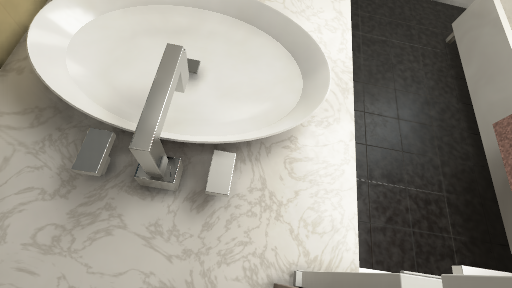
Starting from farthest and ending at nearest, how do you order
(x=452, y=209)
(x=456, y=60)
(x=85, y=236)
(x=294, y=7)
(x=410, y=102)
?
1. (x=456, y=60)
2. (x=410, y=102)
3. (x=452, y=209)
4. (x=294, y=7)
5. (x=85, y=236)

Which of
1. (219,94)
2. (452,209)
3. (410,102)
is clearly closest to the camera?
(219,94)

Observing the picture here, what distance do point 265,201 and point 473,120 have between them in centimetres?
229.9

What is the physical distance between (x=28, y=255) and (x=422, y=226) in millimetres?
1994

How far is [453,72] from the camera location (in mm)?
2420

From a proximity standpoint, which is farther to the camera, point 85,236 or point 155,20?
point 155,20

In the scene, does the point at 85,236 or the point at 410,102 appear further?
the point at 410,102

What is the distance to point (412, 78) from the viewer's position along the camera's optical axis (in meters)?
2.314

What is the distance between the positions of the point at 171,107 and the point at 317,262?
609mm

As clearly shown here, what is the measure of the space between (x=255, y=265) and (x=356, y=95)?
179.3 cm

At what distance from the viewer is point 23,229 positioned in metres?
0.652

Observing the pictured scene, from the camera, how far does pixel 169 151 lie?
78.7 cm

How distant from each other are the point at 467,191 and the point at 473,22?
4.624 ft

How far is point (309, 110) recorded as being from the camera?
2.569 feet

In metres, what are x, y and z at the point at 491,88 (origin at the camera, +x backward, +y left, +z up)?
(-1.973, -1.710, 0.403)

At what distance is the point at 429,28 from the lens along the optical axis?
2627 mm

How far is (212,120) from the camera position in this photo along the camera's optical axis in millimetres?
832

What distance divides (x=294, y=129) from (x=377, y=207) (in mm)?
1213

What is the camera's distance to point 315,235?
74.9 cm

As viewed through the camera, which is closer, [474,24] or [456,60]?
[474,24]

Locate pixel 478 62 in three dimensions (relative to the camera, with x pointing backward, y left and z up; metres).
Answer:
(-2.125, -1.740, 0.637)

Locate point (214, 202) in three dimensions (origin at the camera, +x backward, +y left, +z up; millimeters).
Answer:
(-745, 114, -161)

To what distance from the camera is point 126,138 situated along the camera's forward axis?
784mm
